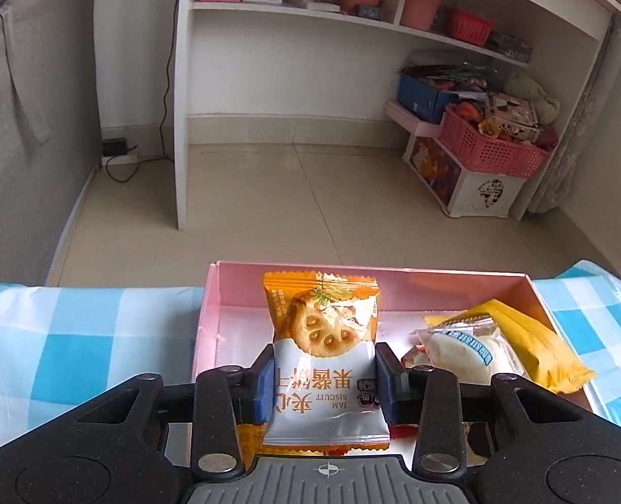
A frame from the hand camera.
The camera's distance to the pink box near <461, 283> comes out to 11.0 inches.
In the real scene, the jam biscuit packet near <324, 357> and the pink box near <461, 283> are separated by 7.3 inches, point to point.
The vector from pixel <266, 196> to pixel <347, 41> has a length of 20.7 inches.
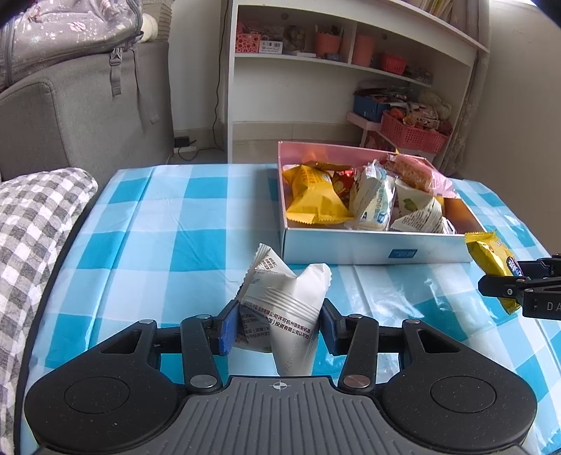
The camera's distance to the white packet near <281, 307> comes out to 4.7 inches.
In the real scene, the white packet near <281, 307> and pixel <335, 199> are separated by 7.1 inches, point to point.
The vector from pixel <389, 82> to pixel <186, 222> has a length of 51.6 inches.
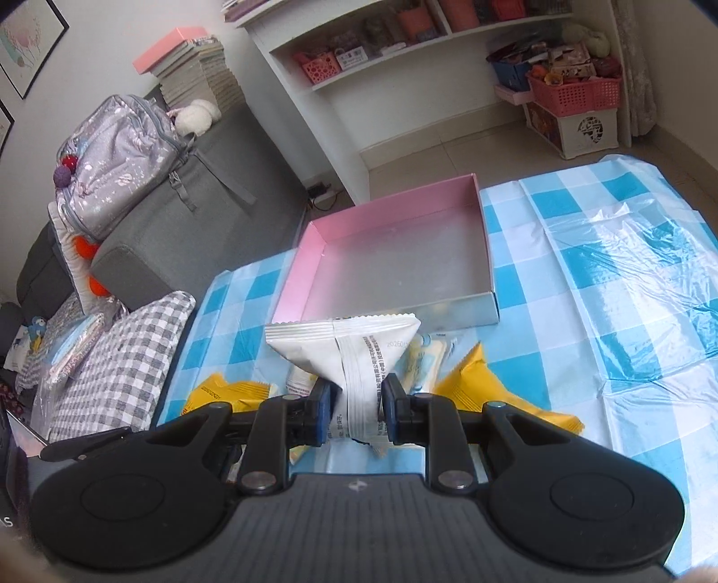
The camera's distance to the backpack near <116, 157> comes out to 21.5 inches.
In the real scene, the checked cushion near <116, 368> and the backpack near <116, 157> are separated by 18.1 inches, point to point.
The vector from pixel <255, 305> to the white snack packet near <345, 354> has a length of 16.0 inches.
